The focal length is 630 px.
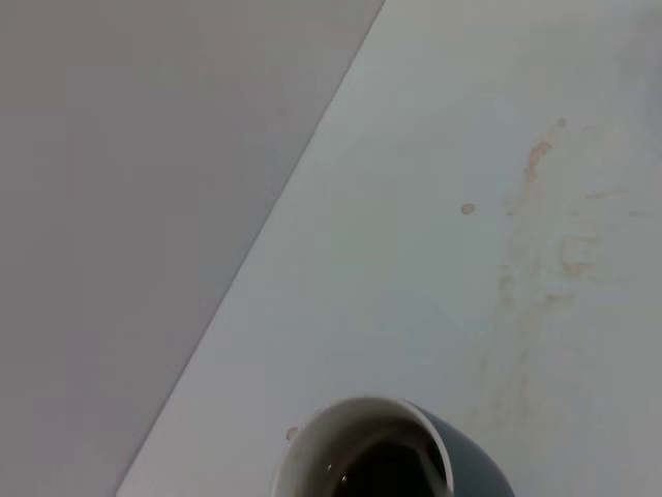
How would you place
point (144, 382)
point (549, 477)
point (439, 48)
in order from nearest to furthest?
1. point (549, 477)
2. point (144, 382)
3. point (439, 48)

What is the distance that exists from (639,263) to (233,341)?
26.8cm

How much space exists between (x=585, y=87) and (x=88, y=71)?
0.32 meters

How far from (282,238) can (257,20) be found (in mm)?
168

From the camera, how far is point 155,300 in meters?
0.44

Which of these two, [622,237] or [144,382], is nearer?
[622,237]

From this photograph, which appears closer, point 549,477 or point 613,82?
point 549,477

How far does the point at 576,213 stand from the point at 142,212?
0.898ft

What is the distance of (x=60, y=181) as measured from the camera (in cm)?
37.4

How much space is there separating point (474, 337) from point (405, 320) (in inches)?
1.82

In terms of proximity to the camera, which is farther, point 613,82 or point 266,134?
point 266,134

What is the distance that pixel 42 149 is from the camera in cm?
36.3

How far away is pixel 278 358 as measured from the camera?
425 mm

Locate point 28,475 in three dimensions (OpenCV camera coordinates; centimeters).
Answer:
(-17.7, 13.5, 38.1)

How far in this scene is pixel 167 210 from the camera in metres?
0.44

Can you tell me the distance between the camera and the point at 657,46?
0.41m

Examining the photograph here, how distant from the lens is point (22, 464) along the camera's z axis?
1.237ft

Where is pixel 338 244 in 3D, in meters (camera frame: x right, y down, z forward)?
(0.011, -0.005, 0.455)

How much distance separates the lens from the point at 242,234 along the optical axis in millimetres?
495

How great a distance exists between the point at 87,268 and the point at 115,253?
0.02 metres

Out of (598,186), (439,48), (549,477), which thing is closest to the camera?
(549,477)

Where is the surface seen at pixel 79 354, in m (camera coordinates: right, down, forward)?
(-0.153, 0.065, 0.398)

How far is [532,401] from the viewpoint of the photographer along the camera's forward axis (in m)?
0.32
